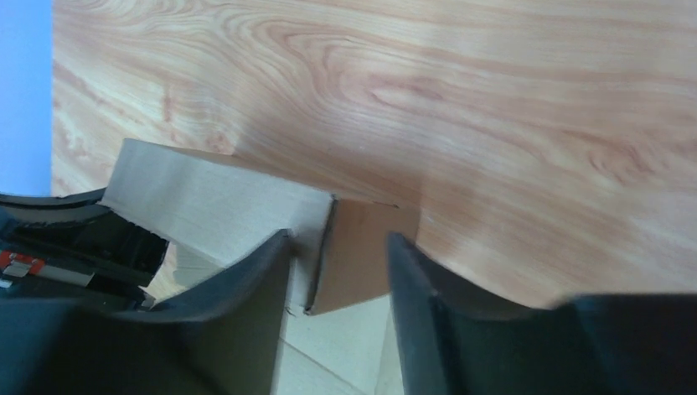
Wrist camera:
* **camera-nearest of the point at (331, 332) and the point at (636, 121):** The point at (636, 121).
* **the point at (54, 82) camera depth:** 0.529 m.
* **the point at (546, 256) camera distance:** 0.183 m.
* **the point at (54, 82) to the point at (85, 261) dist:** 0.482 m.
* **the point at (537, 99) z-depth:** 0.176 m.
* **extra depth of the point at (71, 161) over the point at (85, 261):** 0.318 m.
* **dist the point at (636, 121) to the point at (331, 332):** 0.225 m.
